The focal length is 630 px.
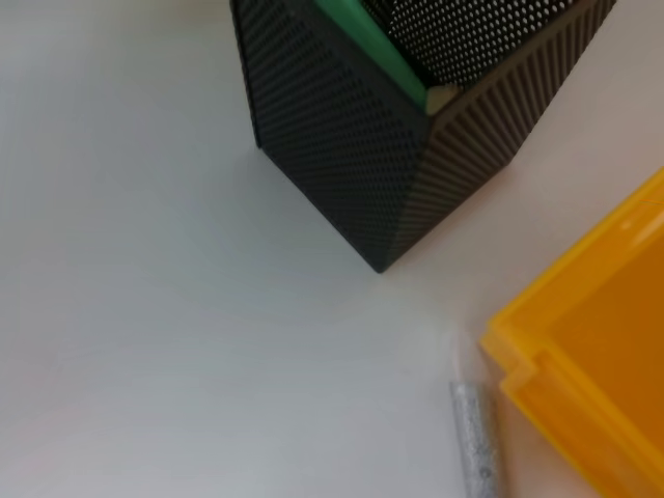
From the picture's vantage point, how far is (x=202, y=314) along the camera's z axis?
0.22 m

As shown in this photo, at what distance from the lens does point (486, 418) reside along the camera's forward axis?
8.47 inches

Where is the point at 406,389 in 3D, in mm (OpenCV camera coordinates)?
(23, 48, 217)

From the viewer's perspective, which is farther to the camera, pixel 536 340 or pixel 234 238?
pixel 234 238

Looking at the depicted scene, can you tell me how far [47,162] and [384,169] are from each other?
14.4cm

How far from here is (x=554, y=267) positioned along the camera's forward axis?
0.483ft

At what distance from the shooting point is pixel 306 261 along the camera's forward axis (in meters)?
0.23

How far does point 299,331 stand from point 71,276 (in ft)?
0.27

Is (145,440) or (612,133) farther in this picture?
(612,133)

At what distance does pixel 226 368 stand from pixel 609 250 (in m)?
0.13

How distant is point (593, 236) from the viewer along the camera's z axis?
0.457 ft

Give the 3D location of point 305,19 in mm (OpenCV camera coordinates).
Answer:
(-7, -52, 141)

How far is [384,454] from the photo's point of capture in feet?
0.69

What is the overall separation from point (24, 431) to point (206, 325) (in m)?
0.07

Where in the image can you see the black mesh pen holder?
(354, 155)

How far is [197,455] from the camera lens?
207 mm

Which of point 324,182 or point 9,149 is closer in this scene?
point 324,182

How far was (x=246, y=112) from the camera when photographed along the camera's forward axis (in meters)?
0.25
